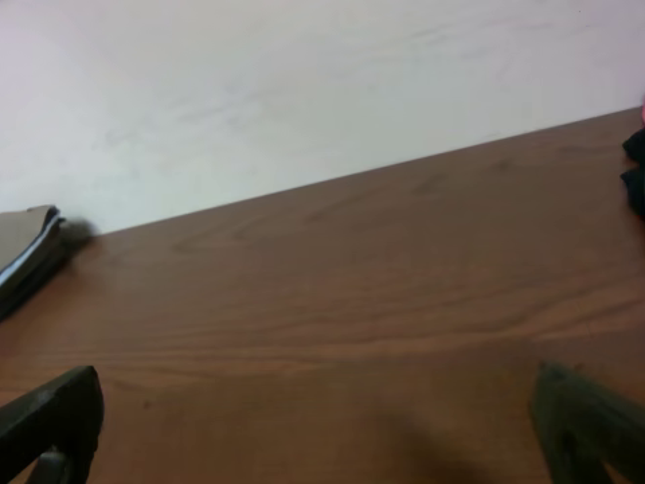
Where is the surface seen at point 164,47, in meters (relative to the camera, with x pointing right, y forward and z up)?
(-0.197, 0.537, 0.243)

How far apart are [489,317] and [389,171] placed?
0.309 metres

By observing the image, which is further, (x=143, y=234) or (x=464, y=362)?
(x=143, y=234)

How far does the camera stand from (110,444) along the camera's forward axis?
0.329 metres

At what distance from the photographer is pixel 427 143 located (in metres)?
0.576

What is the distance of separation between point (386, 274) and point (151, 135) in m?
0.404

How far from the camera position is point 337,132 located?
0.578 metres

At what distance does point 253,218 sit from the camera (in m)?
0.591

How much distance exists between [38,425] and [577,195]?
1.497ft

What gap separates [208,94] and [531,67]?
398 mm

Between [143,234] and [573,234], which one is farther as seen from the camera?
[143,234]

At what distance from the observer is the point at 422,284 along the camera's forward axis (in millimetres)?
377

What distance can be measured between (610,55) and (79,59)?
652mm

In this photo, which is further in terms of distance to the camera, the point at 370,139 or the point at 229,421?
the point at 370,139

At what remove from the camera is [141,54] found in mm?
545

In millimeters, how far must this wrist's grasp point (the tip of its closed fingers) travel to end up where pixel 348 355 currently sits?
247

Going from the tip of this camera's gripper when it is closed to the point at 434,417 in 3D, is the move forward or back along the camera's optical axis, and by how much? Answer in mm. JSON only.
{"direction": "forward", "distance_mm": 174}

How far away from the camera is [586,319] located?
0.296 m

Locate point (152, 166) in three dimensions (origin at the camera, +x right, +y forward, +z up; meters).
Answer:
(-0.250, 0.633, 0.111)

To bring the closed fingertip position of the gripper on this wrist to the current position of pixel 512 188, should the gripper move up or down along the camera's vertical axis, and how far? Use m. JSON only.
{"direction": "up", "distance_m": 0.090}

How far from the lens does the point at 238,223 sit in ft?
1.944

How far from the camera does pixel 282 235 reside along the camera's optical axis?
52.6 centimetres

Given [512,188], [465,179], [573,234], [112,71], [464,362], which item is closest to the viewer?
[464,362]

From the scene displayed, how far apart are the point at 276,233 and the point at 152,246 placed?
0.202 metres

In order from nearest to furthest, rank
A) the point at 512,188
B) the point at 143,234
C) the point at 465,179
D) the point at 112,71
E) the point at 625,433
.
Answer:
the point at 625,433 → the point at 512,188 → the point at 465,179 → the point at 112,71 → the point at 143,234

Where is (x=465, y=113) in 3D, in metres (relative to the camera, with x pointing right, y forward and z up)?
(0.180, 0.553, 0.162)

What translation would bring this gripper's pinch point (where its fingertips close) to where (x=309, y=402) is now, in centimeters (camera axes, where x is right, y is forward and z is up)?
(-0.7, 21.3, -7.9)
